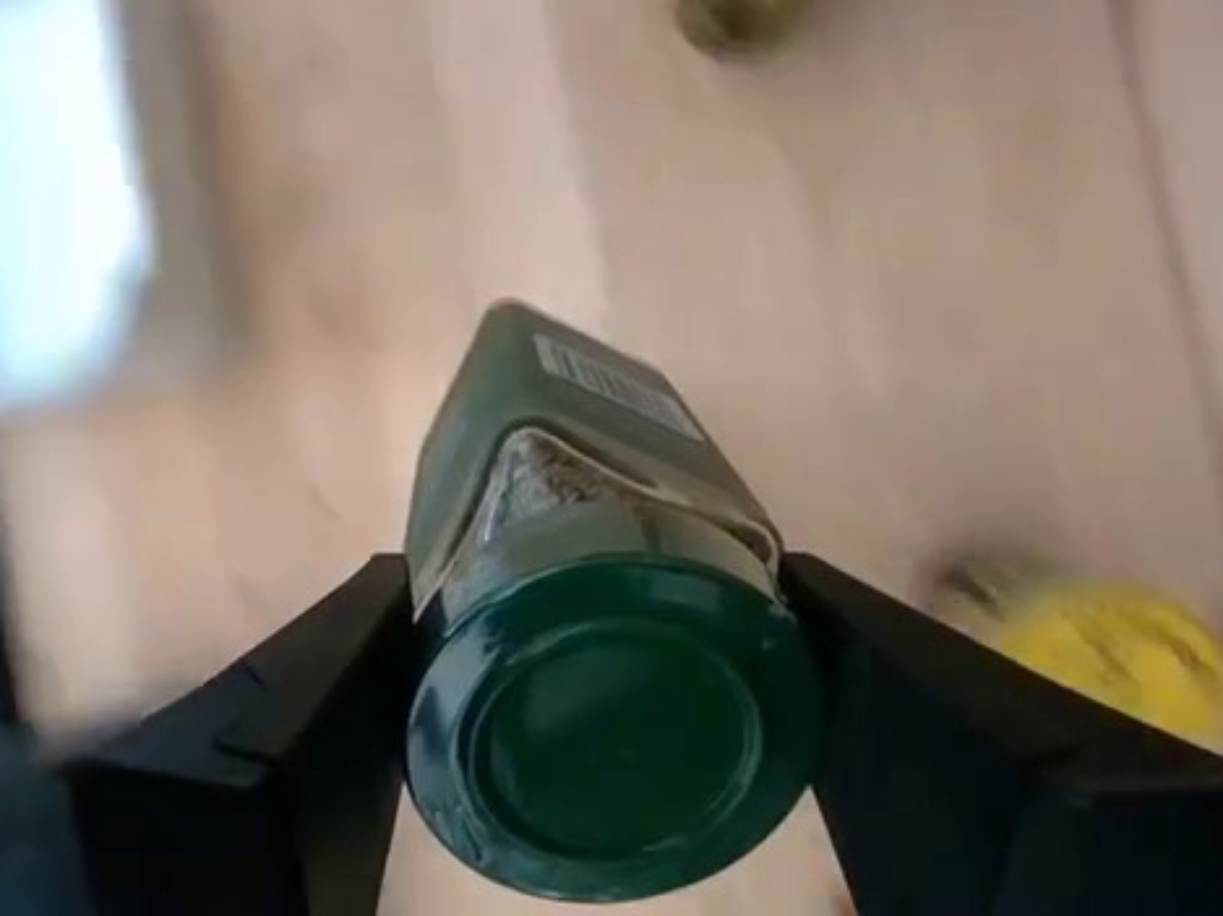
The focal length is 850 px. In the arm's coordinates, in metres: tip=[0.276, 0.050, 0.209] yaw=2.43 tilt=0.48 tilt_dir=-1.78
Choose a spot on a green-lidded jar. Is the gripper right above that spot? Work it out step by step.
Green-lidded jar: at (616, 729)
Where the gripper would land: (601, 602)
Gap right in the image ≈ 0.006 m
Gap up in the image ≈ -0.009 m
Image right, in the arm's axes = (cos(yaw), sin(yaw)) = (cos(2.43), sin(2.43)) = (-0.757, 0.653)
Image up, in the arm's axes = (-sin(yaw), cos(yaw)) = (-0.653, -0.757)
Move = gap right · image right + gap up · image up = 0.006 · (-0.757, 0.653) + (-0.009) · (-0.653, -0.757) = (0.001, 0.011) m
Target = tip + move = (0.276, 0.050) + (0.001, 0.011) = (0.277, 0.061) m
Length of the move = √(0.001² + 0.011²) = 0.011 m
Lined up (within 0.02 m)? 0.011 < 0.02, so yes
